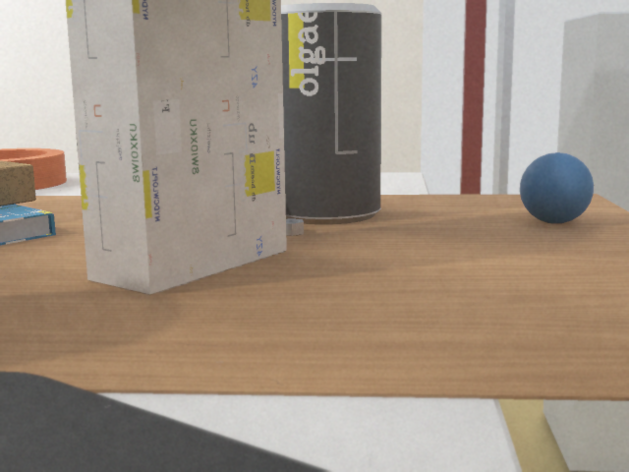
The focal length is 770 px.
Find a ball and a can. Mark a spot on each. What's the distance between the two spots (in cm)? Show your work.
Ball: at (556, 188), depth ≈ 41.3 cm
Can: at (331, 111), depth ≈ 42.4 cm
Offset across the image ≈ 12.8 cm
Depth offset = 42.4 - 41.3 = 1.1 cm
Distance = sqrt(offset across the image^2 + depth offset^2) = sqrt(12.8^2 + 1.1^2) = 12.8 cm
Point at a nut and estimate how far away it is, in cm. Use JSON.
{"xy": [294, 227], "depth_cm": 41.2}
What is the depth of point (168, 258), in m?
0.314
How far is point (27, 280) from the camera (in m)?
0.333
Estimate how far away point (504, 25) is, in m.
2.535
